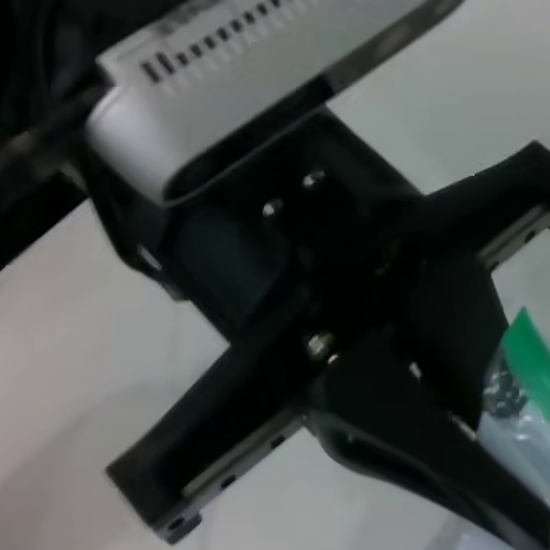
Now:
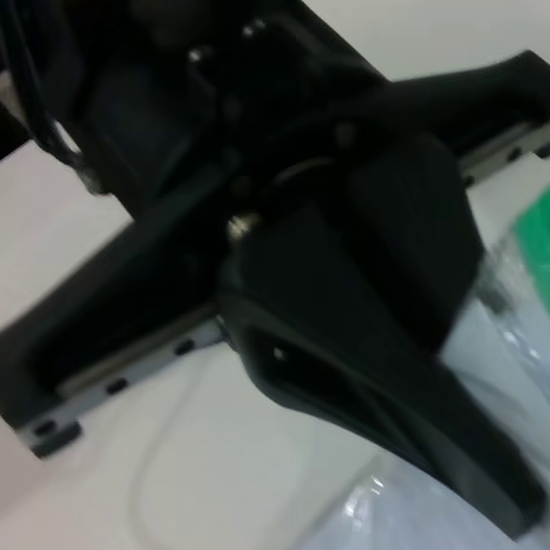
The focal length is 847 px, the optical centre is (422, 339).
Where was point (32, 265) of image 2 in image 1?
[125, 316]
